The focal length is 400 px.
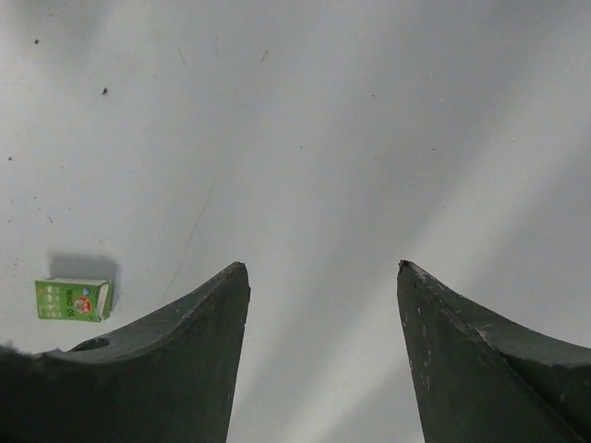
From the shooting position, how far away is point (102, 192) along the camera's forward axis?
1.155ft

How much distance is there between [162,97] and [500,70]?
26.8 cm

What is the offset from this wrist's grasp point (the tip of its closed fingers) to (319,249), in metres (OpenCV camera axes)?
(0.010, 0.006, 0.185)

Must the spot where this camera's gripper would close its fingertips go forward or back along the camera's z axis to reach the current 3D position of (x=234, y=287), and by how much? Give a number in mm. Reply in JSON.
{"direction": "back", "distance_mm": 27}

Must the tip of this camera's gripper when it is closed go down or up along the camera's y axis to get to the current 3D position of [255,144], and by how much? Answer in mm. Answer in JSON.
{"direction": "up", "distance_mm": 81}

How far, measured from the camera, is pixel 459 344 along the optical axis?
3.09 inches

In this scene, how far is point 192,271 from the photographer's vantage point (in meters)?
0.353

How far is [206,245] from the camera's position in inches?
13.66

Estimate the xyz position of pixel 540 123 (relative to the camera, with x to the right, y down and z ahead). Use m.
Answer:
(0.191, -0.077, 0.295)

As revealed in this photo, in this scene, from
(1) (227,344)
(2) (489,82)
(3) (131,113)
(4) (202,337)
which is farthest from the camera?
(3) (131,113)

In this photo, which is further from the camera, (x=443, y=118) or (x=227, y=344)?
(x=443, y=118)

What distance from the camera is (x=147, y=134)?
13.34 inches

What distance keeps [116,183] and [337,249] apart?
0.644 feet

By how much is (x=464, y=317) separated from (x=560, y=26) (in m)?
0.304

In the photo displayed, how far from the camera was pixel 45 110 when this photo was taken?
347 millimetres

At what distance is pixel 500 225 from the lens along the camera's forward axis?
0.311 meters

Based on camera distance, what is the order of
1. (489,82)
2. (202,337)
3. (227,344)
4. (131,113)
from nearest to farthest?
(202,337)
(227,344)
(489,82)
(131,113)

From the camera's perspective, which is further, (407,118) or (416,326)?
(407,118)

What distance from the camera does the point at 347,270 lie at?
33.4 centimetres

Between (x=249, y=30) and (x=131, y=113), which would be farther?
(x=131, y=113)

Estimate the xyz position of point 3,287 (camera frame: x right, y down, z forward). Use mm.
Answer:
(-266, 61, 379)

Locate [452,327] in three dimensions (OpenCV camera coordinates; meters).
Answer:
(0.034, 0.023, 0.083)

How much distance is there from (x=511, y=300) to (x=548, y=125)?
144mm

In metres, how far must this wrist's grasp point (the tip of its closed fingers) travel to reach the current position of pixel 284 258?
0.192

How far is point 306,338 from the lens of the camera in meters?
0.348

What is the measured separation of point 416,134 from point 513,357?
0.897 feet

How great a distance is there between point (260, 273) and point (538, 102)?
0.860 feet
